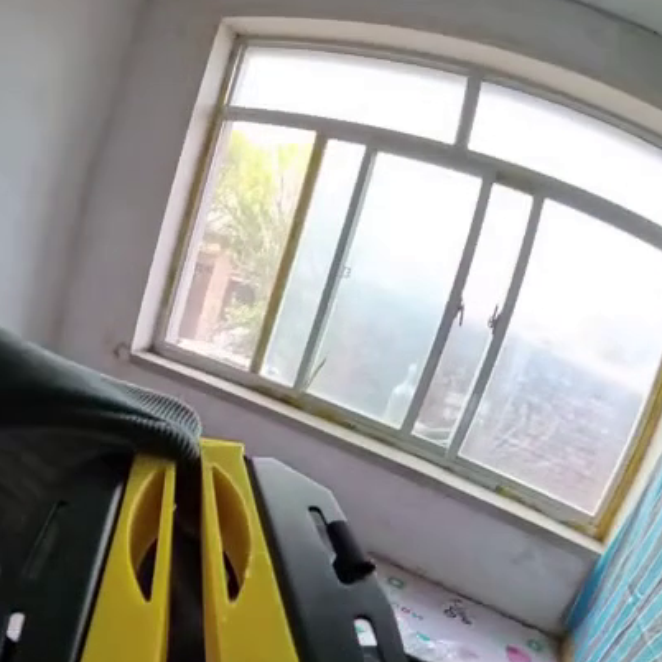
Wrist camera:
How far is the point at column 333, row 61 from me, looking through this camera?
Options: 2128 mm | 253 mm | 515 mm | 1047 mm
2128 mm
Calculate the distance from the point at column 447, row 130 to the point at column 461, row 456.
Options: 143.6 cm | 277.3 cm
143.6 cm
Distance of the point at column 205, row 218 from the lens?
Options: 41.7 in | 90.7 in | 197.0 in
90.7 in
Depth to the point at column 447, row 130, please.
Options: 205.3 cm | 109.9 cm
205.3 cm
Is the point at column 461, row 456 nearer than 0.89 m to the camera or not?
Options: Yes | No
No
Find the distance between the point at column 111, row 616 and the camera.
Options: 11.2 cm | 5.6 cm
5.6 cm
